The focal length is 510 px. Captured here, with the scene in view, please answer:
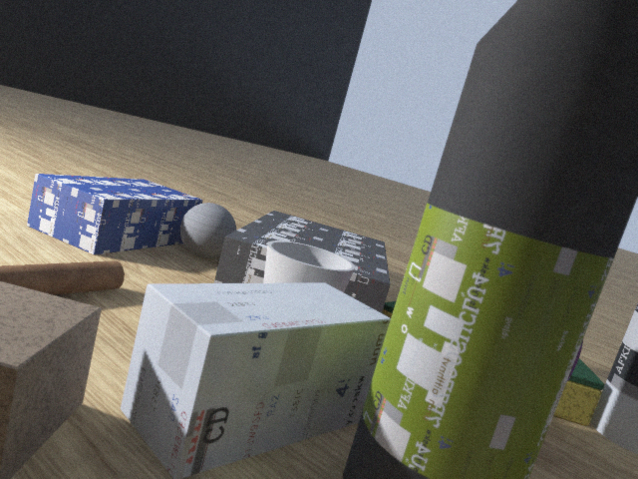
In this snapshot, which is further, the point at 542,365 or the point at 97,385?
the point at 97,385

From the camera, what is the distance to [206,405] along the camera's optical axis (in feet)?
0.787

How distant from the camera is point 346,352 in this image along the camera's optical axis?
0.995ft

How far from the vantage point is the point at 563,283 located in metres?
0.210

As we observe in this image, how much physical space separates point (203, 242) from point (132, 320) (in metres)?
0.202

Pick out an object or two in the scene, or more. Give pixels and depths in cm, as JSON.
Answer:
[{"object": "ball", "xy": [206, 230], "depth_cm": 58.8}, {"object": "box", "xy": [246, 368], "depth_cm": 25.0}]

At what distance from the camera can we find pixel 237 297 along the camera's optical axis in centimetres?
28.6

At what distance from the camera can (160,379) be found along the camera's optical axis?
0.255 metres

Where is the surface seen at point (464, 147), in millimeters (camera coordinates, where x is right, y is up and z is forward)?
(64, 41, 226)

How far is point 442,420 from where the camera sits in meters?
0.225

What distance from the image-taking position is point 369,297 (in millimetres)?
510

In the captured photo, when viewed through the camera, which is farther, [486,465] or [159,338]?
[159,338]

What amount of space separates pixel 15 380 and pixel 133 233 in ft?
1.259

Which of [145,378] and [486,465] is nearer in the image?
[486,465]

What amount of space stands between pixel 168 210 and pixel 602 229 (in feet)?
1.638

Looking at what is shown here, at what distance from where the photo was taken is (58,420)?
252mm

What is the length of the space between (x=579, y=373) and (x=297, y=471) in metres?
0.285

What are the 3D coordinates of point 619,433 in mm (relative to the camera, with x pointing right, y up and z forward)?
(244, -157, 416)
